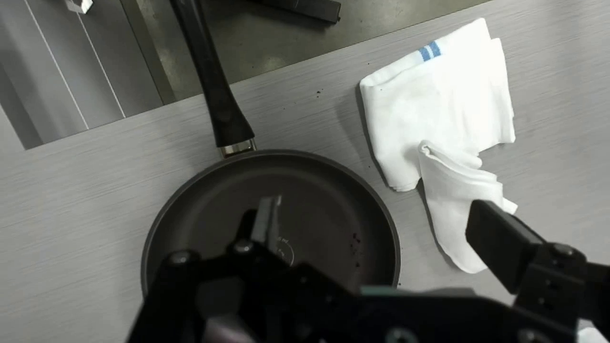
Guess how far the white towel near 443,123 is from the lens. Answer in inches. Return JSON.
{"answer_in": 17.9}
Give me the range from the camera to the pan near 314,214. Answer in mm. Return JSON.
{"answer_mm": 475}
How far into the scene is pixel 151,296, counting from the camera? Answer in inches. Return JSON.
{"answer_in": 3.5}
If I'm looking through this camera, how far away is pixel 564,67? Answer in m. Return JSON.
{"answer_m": 0.474}
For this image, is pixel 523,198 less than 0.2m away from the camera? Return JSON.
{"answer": false}
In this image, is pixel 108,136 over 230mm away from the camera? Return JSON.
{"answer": true}
